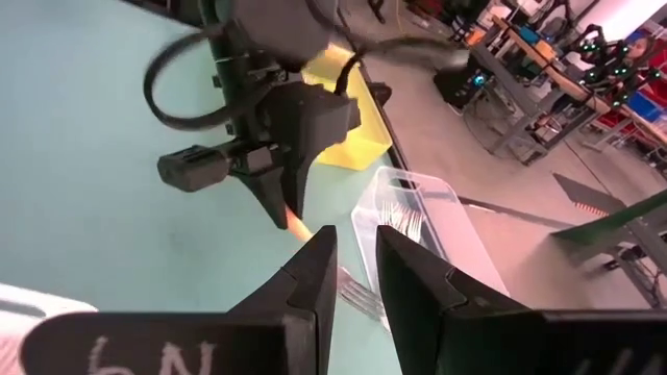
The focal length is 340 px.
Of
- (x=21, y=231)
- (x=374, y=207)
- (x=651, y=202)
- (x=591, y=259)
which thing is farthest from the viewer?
(x=591, y=259)

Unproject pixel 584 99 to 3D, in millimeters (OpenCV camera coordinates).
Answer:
(2143, -733, 2854)

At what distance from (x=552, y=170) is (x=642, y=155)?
295.1 centimetres

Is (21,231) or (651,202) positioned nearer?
(21,231)

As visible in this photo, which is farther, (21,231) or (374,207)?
(374,207)

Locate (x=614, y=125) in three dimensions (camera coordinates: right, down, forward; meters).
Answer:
(4.308, -0.918, 5.120)

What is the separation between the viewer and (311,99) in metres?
0.238

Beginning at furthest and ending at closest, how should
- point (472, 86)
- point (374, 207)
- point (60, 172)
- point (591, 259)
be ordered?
1. point (472, 86)
2. point (591, 259)
3. point (374, 207)
4. point (60, 172)

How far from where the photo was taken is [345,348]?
0.342 meters

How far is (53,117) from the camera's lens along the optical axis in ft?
1.147

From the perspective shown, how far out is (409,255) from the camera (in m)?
0.084

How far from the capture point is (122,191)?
334mm

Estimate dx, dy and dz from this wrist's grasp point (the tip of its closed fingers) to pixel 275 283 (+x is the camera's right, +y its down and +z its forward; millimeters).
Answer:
(-22, 1, -42)

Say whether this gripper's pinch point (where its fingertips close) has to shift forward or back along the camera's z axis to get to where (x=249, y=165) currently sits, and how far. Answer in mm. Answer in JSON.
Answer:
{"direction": "forward", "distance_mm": 153}

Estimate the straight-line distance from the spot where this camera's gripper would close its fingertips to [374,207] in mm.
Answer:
372

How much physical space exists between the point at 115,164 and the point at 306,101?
0.785 feet

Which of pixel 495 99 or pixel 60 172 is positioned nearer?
pixel 60 172

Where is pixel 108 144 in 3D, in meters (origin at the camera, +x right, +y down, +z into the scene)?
(-0.239, -0.044, 0.360)

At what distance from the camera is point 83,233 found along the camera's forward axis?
0.292 metres

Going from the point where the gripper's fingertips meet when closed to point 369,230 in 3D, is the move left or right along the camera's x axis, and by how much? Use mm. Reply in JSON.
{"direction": "right", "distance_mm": 41}

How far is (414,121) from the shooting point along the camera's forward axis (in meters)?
2.896

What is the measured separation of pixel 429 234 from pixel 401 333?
439 mm

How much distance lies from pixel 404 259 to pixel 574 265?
3156 millimetres

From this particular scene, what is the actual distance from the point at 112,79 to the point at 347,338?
41.7 cm

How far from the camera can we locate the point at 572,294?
228.9 cm

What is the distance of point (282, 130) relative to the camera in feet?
0.848

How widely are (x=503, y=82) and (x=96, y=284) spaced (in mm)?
3716
